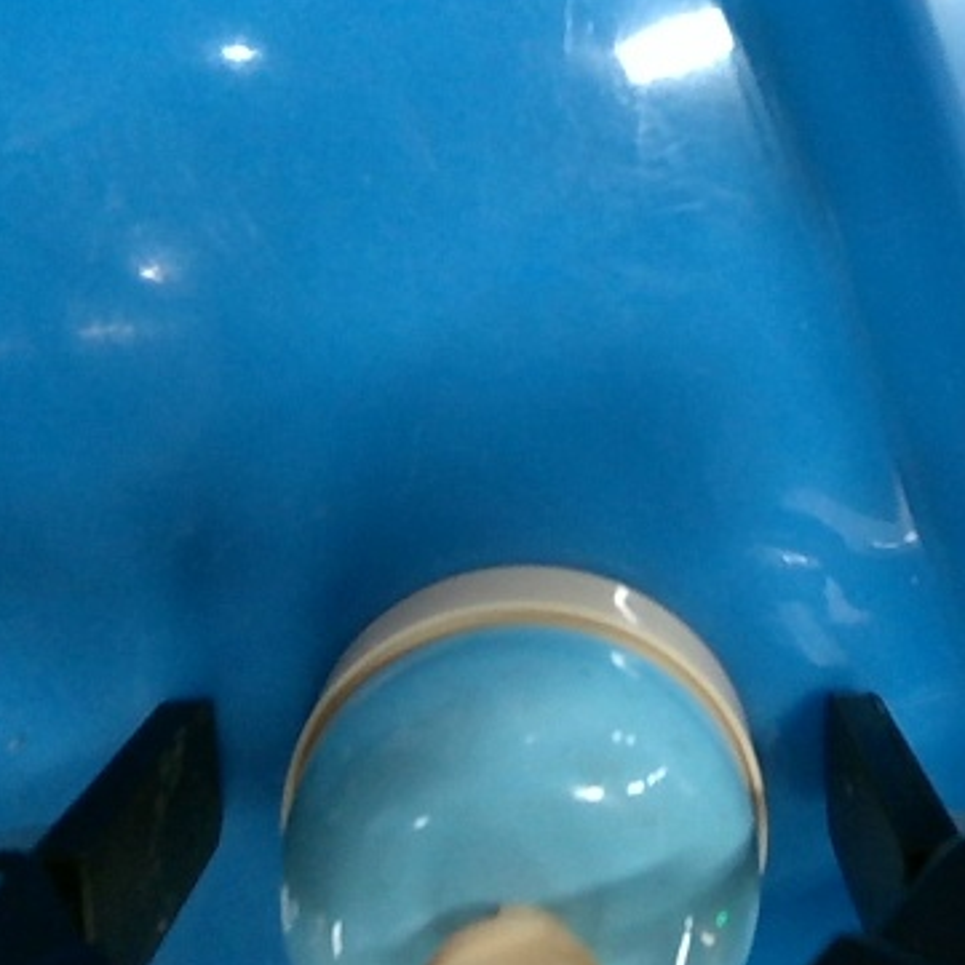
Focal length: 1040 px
<question>Is the light-blue bell within a radius of 20 mm around the gripper fingertips?</question>
<answer>no</answer>
